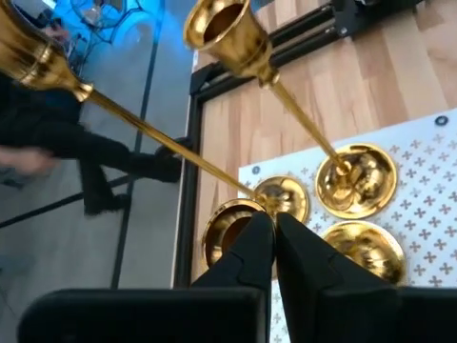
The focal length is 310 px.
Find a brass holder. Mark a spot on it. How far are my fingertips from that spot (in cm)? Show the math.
Where the fingertips would meet: pixel (274, 228), depth ≈ 11.0 cm
Brass holder: pixel (365, 243), depth ≈ 24.0 cm
Ahead = object depth − fingertip depth = 24.0 − 11.0 = 13.0 cm
Right of the fingertips ≈ 8.3 cm
Down from the fingertips ≈ 3.4 cm
Distance = √(ahead² + right² + down²) = √(13.0² + 8.3² + 3.4²) = 15.8 cm
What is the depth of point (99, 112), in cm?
297.9
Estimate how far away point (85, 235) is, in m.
2.304
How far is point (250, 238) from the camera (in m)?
0.083
